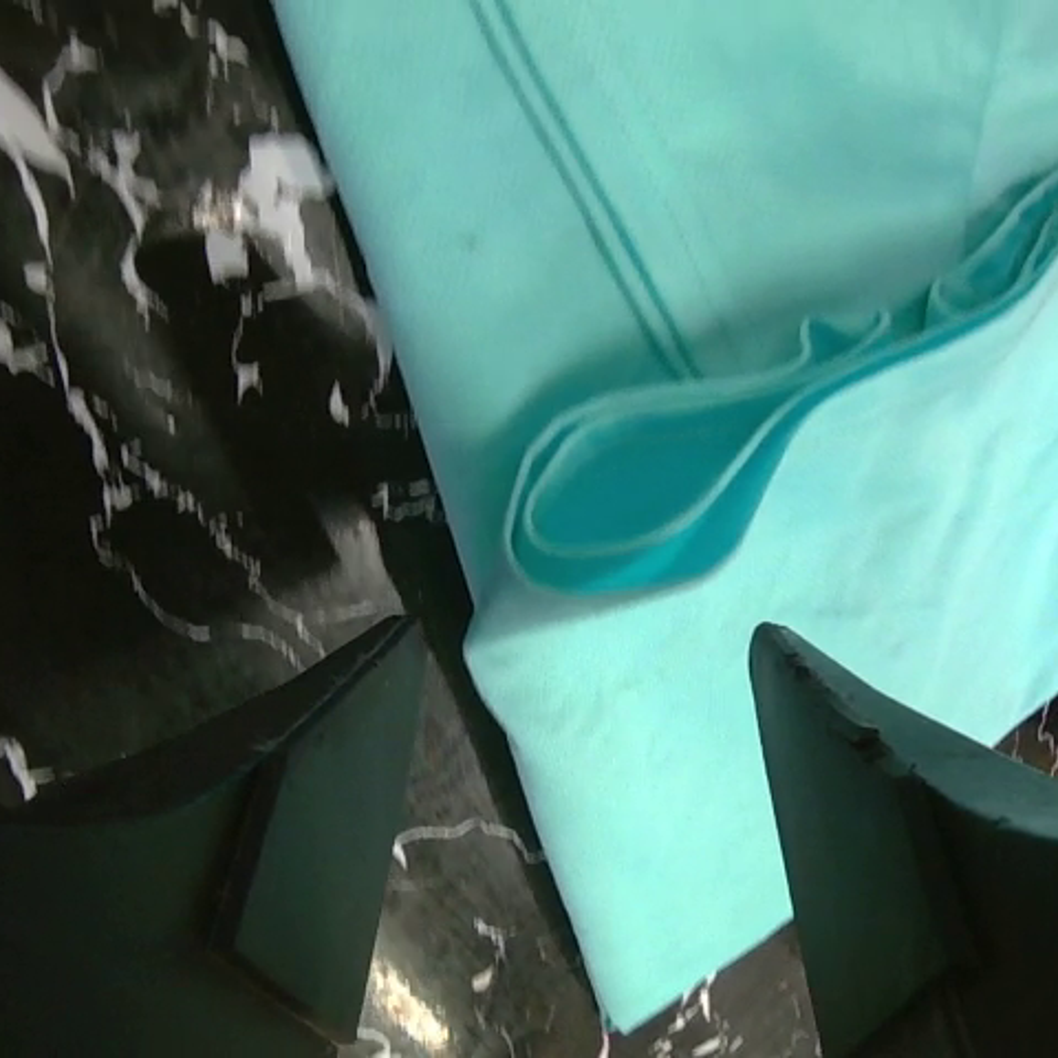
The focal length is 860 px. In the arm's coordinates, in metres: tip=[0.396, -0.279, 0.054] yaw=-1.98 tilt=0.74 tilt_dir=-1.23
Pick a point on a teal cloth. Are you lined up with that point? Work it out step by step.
Teal cloth: pixel (768, 287)
Where the gripper would land if lowered vertically: (523, 599)
Error right in the picture ≈ 0.062 m
Error up in the picture ≈ 0.055 m
Picture right, in the arm's axes = (cos(yaw), sin(yaw)) = (cos(-1.98), sin(-1.98)) = (-0.398, -0.917)
Picture up, in the arm's axes = (-sin(yaw), cos(yaw)) = (0.917, -0.398)
Move = error right × picture right + error up × picture up = 0.062 × (-0.398, -0.917) + 0.055 × (0.917, -0.398) = (0.026, -0.079) m
New position = tip + move = (0.396, -0.279) + (0.026, -0.079) = (0.422, -0.358) m
Distance to move = √(0.026² + (-0.079)²) = 0.083 m
Lined up (within 0.02 m)? 0.083 ≥ 0.02, so no
